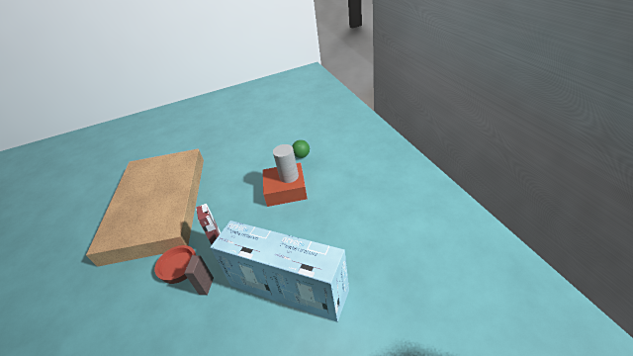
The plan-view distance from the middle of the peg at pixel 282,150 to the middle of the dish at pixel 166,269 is 9.6 inches.
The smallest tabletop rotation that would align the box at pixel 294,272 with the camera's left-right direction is 22°.
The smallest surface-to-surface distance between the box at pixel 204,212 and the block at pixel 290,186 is 3.9 inches.
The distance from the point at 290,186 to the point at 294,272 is 9.3 inches.
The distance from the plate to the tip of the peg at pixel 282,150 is 2.5 inches.
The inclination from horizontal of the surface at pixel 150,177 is 0°.
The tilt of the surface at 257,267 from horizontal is 90°.
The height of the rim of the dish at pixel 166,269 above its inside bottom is 0.4 inches.
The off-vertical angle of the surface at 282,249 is 90°.
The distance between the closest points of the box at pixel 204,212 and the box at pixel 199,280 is 1.6 inches.
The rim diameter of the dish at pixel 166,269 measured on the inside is 2.2 inches.
